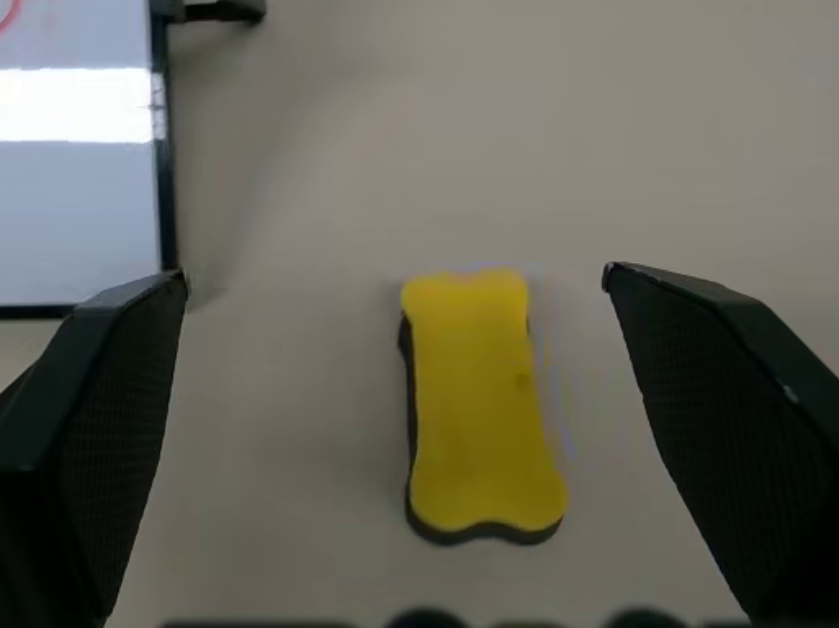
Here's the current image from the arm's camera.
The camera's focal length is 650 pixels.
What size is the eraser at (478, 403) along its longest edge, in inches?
2.8 inches
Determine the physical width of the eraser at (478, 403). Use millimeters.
35 millimeters
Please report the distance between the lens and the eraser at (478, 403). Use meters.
0.173 meters
